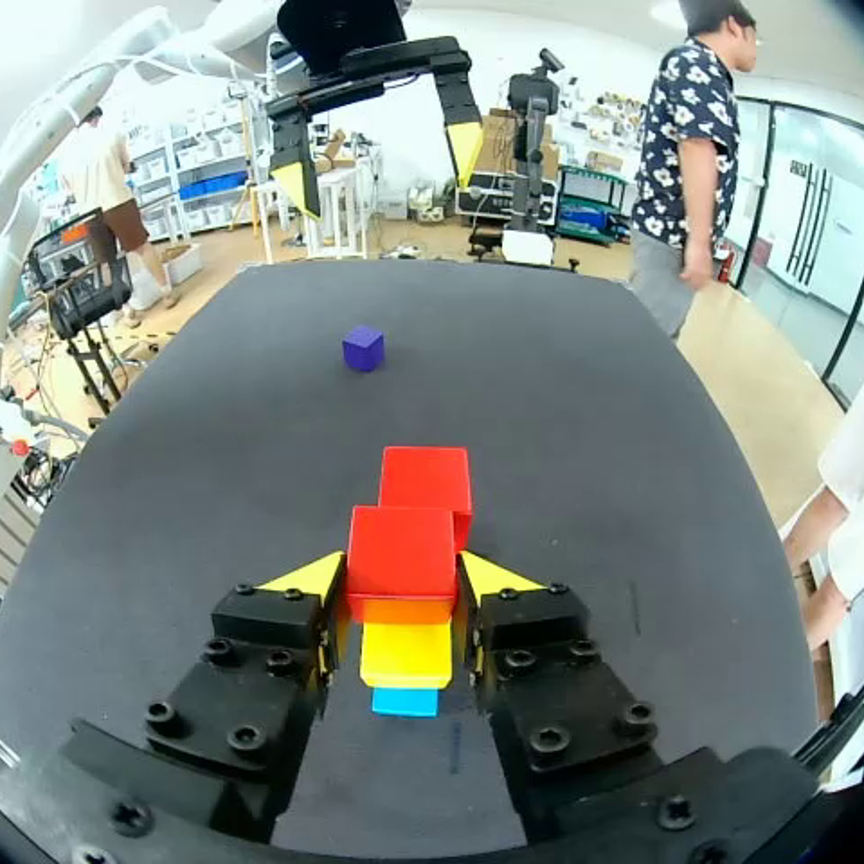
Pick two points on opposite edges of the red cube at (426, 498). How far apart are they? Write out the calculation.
Actual size ~ 3.0 cm
Edge pixels: (380, 498), (470, 498)
Size in pixels = 470 - 380 = 90 px
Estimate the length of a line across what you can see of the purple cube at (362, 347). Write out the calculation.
Actual size ~ 4.5 cm
Edge pixels: (362, 326), (362, 371)
Size in pixels = 371 - 326 = 45 px
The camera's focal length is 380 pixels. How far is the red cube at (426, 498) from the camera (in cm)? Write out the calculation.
Distance = focal length * actual size / size in pixels = 380 * 3.0 / 90 = 12.7 cm
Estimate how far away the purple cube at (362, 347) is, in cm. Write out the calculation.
Distance = focal length * actual size / size in pixels = 380 * 4.5 / 45 = 38.0 cm
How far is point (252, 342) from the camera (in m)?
0.41
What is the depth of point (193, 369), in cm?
37.9
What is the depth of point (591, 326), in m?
0.44
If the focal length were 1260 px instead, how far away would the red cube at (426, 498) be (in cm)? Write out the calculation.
Distance = focal length * actual size / size in pixels = 1260 * 3.0 / 90 = 42.0 cm
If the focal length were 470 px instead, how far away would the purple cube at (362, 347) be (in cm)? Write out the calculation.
Distance = focal length * actual size / size in pixels = 470 * 4.5 / 45 = 47.0 cm
